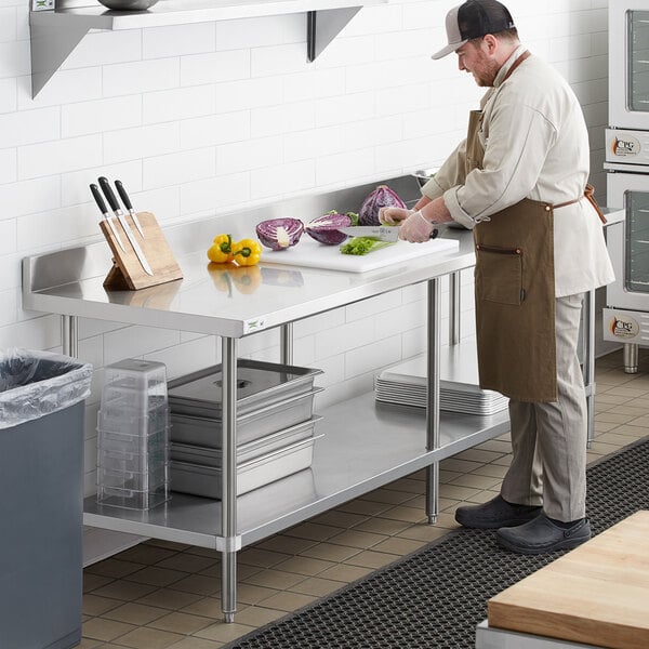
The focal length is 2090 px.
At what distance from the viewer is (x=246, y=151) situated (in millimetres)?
7393

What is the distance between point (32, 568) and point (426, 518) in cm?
237

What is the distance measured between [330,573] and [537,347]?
38.6 inches

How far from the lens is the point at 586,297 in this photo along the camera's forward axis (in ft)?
28.1

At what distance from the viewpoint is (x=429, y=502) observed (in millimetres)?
7319

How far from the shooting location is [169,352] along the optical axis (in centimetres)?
704

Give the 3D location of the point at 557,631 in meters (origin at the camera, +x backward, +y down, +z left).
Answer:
(-2.89, 0.43, -0.32)

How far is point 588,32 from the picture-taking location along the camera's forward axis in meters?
10.4

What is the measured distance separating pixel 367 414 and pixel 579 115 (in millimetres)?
1961

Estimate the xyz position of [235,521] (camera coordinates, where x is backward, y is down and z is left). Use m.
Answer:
(-5.90, 0.56, 0.25)

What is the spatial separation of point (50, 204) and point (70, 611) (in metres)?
1.32

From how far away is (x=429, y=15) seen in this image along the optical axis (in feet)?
28.2

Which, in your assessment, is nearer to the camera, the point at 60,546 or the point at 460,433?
the point at 60,546

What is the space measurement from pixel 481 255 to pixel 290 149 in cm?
130

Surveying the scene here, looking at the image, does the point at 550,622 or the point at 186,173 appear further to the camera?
the point at 186,173

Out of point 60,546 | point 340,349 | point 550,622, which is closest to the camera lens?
point 550,622

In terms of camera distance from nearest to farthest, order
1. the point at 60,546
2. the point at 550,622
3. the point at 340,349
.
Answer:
the point at 550,622 < the point at 60,546 < the point at 340,349

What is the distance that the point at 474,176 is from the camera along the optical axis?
6.32 m

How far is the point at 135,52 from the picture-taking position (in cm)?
658

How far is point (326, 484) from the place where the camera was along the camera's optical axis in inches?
263

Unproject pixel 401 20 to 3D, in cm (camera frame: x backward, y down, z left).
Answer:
(-838, -122, -31)

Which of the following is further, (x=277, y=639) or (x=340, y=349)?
(x=340, y=349)

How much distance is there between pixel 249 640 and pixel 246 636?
1.6 inches
